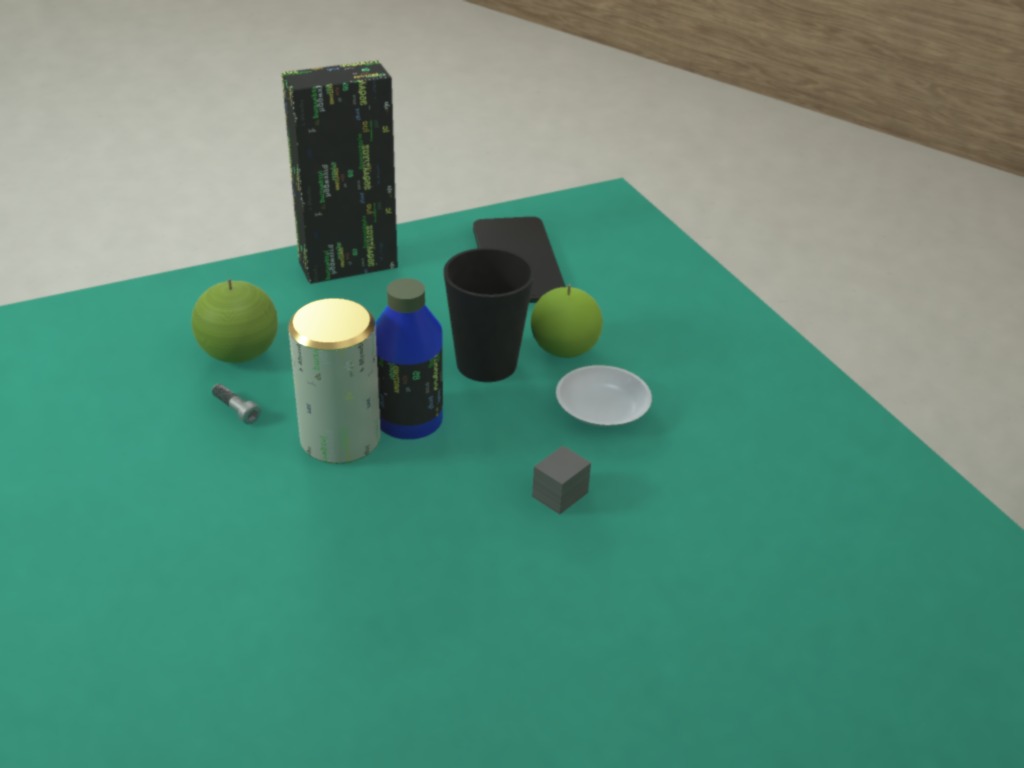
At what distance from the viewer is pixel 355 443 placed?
934 millimetres

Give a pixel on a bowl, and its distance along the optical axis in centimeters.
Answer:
(603, 395), 102.3 centimeters

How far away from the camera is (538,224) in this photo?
1246mm

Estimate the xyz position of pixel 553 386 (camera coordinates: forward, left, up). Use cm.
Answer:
(103.7, -3.7, -0.2)

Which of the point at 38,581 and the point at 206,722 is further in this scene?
the point at 38,581

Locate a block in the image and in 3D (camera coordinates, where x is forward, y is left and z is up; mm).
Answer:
(561, 479), at (893, -38, -73)

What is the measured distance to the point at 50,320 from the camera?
1.092 meters

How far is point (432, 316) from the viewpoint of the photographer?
93.3 cm

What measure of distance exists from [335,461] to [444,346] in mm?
188

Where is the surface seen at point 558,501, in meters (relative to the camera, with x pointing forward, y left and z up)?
(0.902, -0.036, -0.091)

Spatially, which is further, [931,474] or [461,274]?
[461,274]

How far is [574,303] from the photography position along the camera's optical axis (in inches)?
40.83

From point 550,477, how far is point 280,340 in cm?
32.5

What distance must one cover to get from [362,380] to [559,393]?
186mm

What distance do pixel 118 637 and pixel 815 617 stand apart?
0.489 metres

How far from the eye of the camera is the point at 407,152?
321.3 centimetres

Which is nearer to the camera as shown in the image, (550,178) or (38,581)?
(38,581)

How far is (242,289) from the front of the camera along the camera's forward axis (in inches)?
40.18

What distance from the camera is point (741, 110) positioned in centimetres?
350.3
